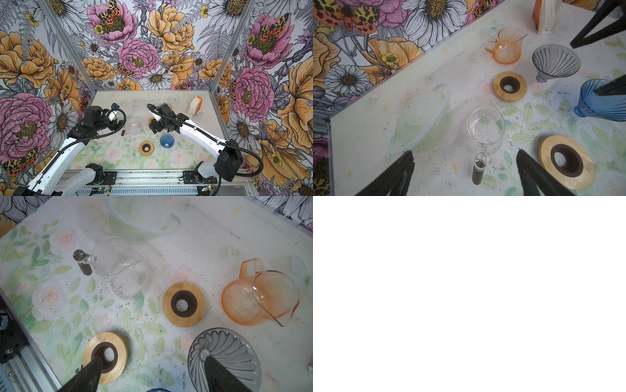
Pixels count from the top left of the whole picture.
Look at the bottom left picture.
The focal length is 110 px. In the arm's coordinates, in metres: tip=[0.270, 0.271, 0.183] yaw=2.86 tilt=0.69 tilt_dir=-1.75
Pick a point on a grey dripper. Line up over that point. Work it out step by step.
Grey dripper: pixel (224, 353)
Spot straight below the gripper: (158, 338)
Error right in the image ~ 0.127 m
Error up in the image ~ -0.019 m
Image right, in the arm's axes = (cos(yaw), sin(yaw)) = (cos(2.86), sin(2.86)) = (-0.961, 0.278)
Image up, in the arm's axes = (-sin(yaw), cos(yaw)) = (-0.278, -0.961)
Move = error right * image right + error up * image up = 0.127 * (-0.961, 0.278) + (-0.019) * (-0.278, -0.961) = (-0.117, 0.054) m
Goal = tip + move = (0.270, 0.271) + (-0.117, 0.054) = (0.153, 0.325) m
Distance to move = sqrt((-0.117)**2 + 0.054**2) = 0.129 m
Lined up before moving (within 0.02 m)? 0.129 >= 0.02, so no
